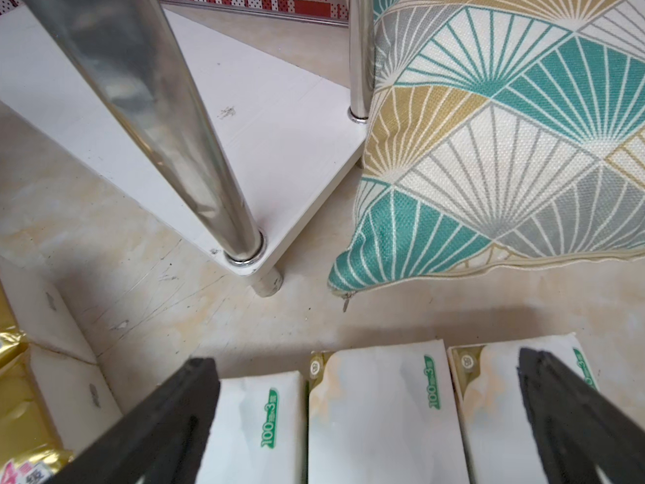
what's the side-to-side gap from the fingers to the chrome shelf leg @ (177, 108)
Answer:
Left by 3.2 inches
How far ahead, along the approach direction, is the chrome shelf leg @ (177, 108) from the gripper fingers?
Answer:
3.0 inches
